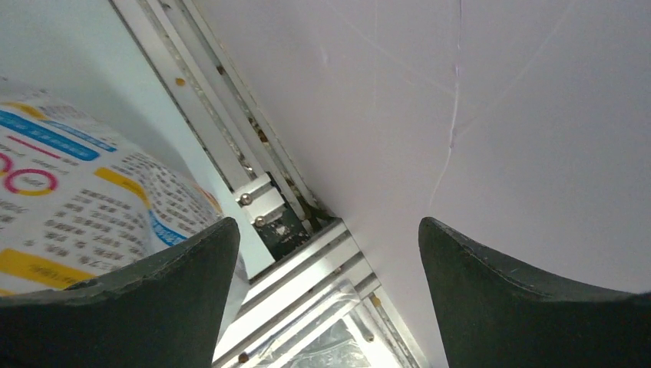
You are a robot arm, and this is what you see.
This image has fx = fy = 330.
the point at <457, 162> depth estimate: 6.7 in
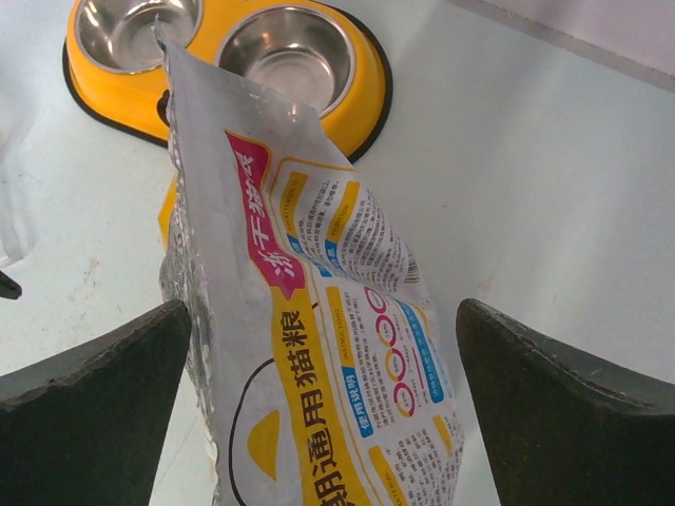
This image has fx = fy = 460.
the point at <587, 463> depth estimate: 3.0 in
